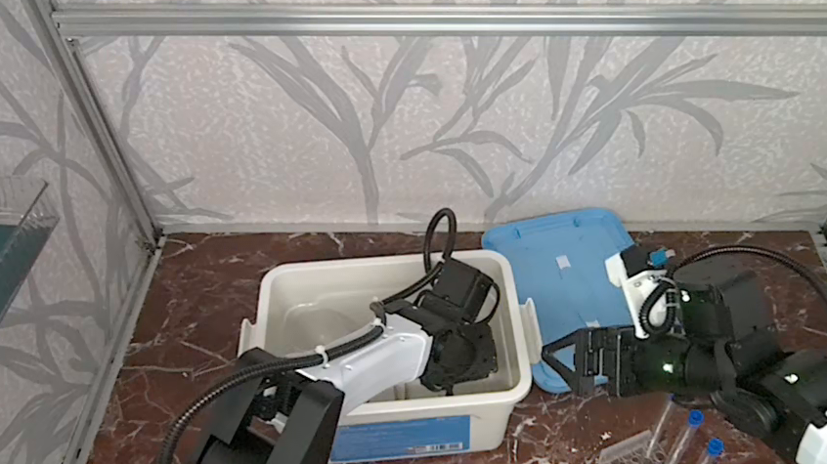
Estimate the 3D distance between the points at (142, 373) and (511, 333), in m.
0.560
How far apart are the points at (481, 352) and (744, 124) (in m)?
0.581
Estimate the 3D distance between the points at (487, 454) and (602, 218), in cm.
49.6
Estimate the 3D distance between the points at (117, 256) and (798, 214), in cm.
117.1
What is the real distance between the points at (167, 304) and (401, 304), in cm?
54.5
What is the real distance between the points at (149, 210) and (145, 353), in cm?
27.7
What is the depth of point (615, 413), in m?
1.010
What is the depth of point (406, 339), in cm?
70.2
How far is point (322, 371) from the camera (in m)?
0.594
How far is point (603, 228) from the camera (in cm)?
123.7
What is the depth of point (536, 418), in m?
1.006
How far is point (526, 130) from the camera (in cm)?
113.7
